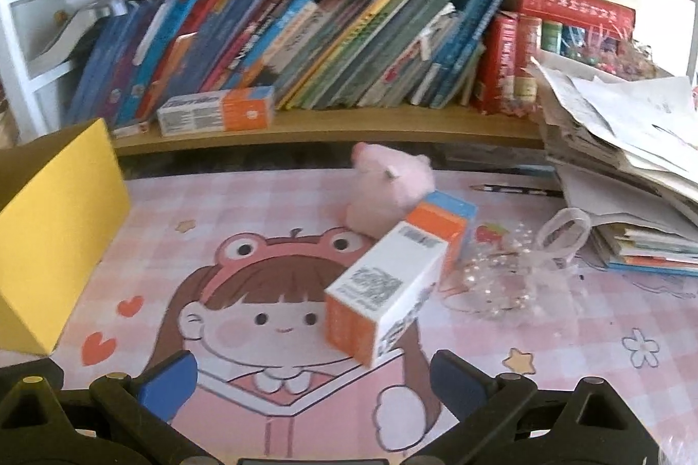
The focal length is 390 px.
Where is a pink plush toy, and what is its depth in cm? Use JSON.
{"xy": [394, 179], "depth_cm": 29.1}
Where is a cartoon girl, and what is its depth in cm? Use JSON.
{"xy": [276, 392], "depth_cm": 24.2}
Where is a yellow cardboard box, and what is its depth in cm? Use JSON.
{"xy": [31, 216], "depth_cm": 24.9}
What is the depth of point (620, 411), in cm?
6.0
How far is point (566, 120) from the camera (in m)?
0.29
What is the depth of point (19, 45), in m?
0.36
